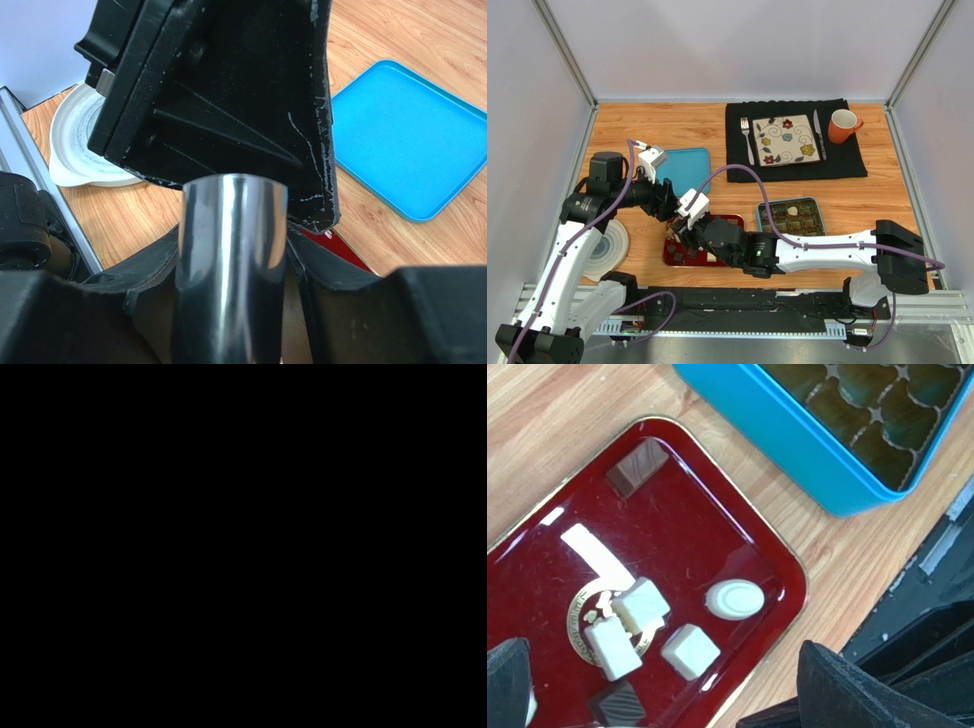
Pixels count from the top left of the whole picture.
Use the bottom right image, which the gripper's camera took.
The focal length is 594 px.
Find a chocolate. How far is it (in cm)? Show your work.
Position in the image: (638, 607)
Edge pixels: (622, 625), (661, 594)
Size in pixels = √((661 - 622)² + (625 - 594)²) = 50 px
Actual size ≈ 3.0 cm
Depth = focal length × actual size / size in pixels = 594 × 3.0 / 50 = 35.6 cm
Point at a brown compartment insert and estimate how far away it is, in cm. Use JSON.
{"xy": [853, 371], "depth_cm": 40.3}
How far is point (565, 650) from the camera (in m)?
0.351
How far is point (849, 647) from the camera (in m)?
0.428
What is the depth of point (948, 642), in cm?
16.1
